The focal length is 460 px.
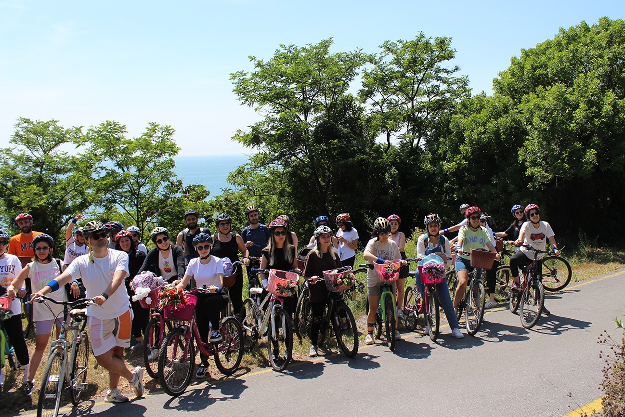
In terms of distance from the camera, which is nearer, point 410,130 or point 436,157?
point 436,157

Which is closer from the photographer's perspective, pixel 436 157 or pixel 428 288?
pixel 428 288

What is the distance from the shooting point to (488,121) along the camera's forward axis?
21.5 metres

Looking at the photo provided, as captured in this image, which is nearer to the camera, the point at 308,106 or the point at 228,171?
the point at 308,106

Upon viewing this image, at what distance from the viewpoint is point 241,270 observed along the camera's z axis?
7.68m

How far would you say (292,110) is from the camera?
1182 inches

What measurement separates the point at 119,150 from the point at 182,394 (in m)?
27.4

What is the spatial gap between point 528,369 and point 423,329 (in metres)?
2.29

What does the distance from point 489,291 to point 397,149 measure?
2268 cm

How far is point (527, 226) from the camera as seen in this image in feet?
29.2

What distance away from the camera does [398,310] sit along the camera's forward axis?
7770 millimetres

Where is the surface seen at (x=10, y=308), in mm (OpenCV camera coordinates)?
(-3894, 1288, 5883)

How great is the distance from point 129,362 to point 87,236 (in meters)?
2.62

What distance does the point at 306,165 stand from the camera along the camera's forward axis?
3250 cm

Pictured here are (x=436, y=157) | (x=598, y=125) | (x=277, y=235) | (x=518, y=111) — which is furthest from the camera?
(x=436, y=157)

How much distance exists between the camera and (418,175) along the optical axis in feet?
94.0

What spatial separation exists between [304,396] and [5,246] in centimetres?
453

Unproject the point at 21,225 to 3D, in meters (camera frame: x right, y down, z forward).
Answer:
(-5.01, 0.29, 7.86)

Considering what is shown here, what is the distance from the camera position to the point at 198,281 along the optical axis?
6.35m

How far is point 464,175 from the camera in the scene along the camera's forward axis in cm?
2359

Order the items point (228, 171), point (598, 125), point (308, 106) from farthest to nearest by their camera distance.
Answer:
point (228, 171)
point (308, 106)
point (598, 125)

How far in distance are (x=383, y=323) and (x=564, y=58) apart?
15.9 m

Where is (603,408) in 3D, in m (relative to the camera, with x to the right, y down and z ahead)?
(2.53, 1.74, 3.97)
